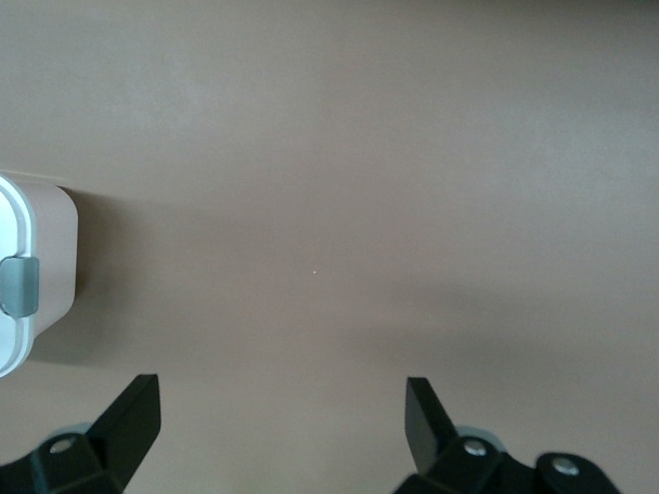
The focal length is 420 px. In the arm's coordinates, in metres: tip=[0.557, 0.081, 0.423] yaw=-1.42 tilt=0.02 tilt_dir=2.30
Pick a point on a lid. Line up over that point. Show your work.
Lid: pixel (2, 269)
Where the gripper would land: (309, 239)
Error right in the image ≈ -0.323 m
Error up in the image ≈ -0.007 m
Image right, in the arm's axes = (cos(yaw), sin(yaw)) = (cos(-1.42), sin(-1.42)) = (0.150, -0.989)
Image up, in the arm's axes = (-sin(yaw), cos(yaw)) = (0.989, 0.150)
Move = error right · image right + error up · image up = -0.323 · (0.150, -0.989) + (-0.007) · (0.989, 0.150) = (-0.055, 0.318) m
Target = tip + move = (0.557, 0.081) + (-0.055, 0.318) = (0.502, 0.399) m
Length of the move = √((-0.055)² + 0.318²) = 0.323 m
Lined up before the move (within 0.02 m)? 0.323 ≥ 0.02, so no
